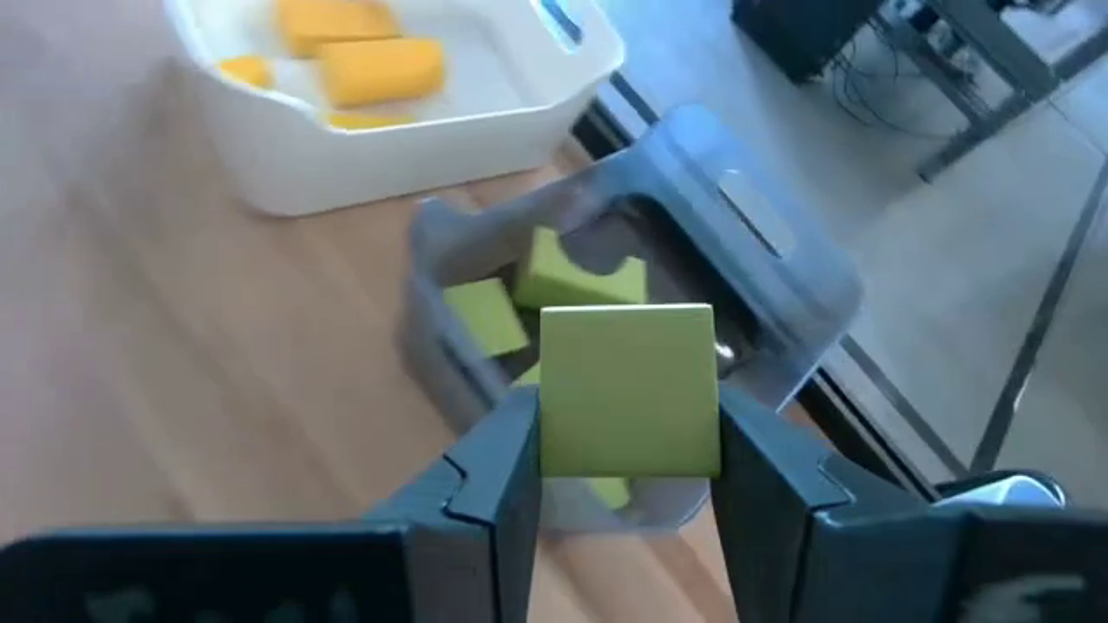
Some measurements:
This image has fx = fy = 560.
Operator: Width across the yellow block at x=374, y=70, please. I need it in cm.
Robot: 3.1 centimeters.
Operator: Give the true size of the yellow block at x=374, y=70 along its longest axis. I need it in cm.
Robot: 6.3 centimeters.
Operator: What's the range from the camera to the white bin at x=309, y=166? I need it in cm.
Robot: 23.1 centimeters.
